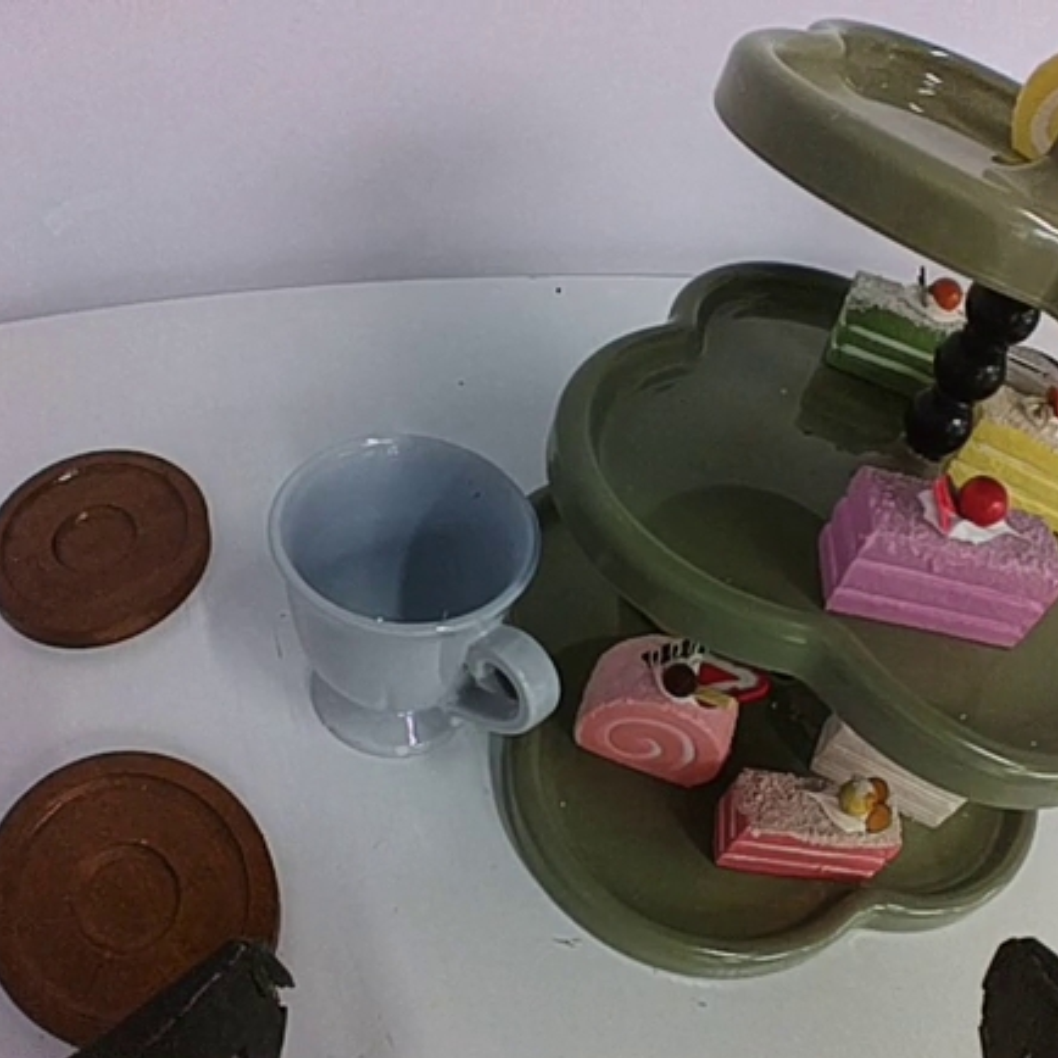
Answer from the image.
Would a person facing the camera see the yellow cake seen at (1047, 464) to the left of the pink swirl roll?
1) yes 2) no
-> 1
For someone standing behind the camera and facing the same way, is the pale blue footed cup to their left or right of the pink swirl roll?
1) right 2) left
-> 2
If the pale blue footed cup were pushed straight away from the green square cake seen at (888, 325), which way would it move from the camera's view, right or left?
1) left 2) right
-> 1
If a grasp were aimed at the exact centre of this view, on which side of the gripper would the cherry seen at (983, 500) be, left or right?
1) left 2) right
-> 2
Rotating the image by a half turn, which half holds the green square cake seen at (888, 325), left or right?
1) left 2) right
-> 1
